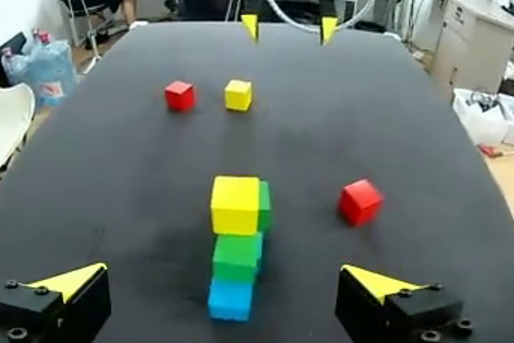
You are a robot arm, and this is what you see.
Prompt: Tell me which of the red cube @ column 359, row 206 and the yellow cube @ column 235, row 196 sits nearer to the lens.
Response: The nearer one is the yellow cube.

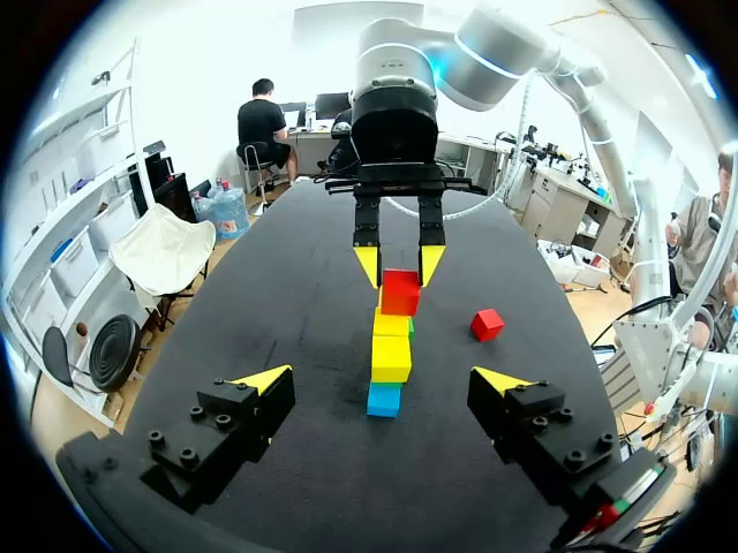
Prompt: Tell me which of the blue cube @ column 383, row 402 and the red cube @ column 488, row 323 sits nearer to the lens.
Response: The nearer one is the blue cube.

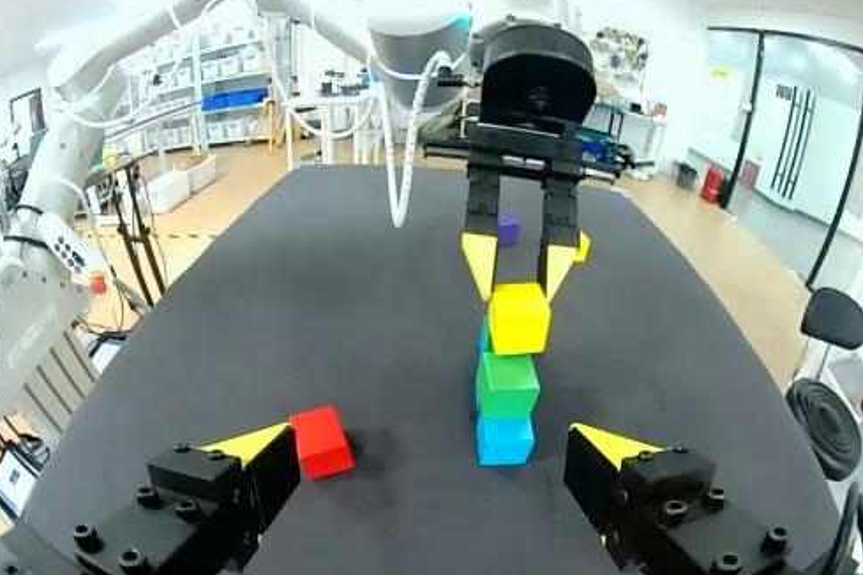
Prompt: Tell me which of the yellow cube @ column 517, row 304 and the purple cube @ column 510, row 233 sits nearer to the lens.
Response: The nearer one is the yellow cube.

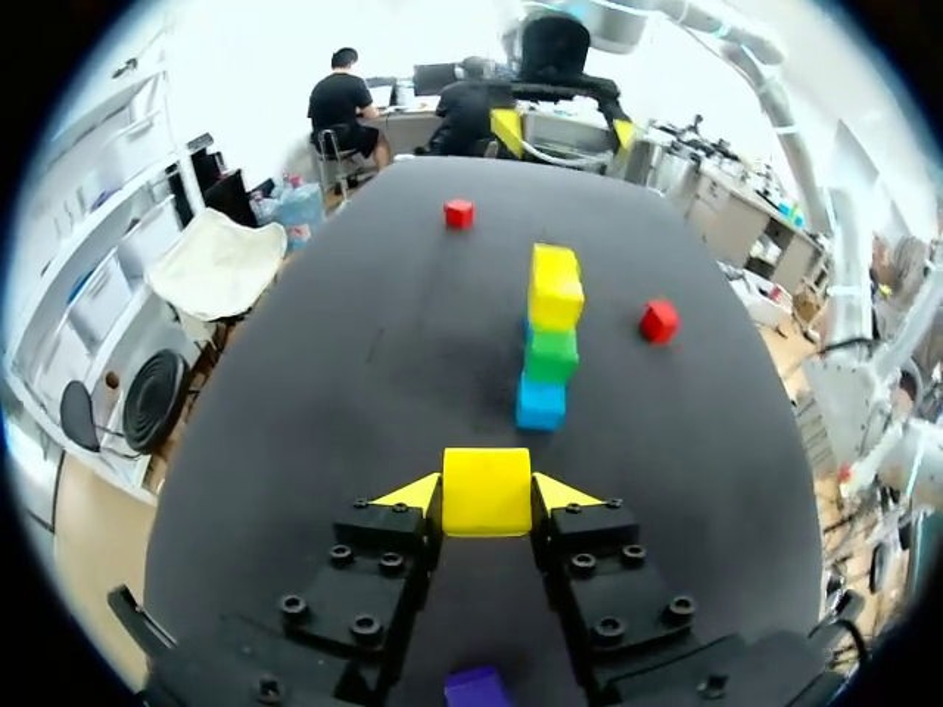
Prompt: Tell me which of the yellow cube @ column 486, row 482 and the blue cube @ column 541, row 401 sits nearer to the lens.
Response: The nearer one is the yellow cube.

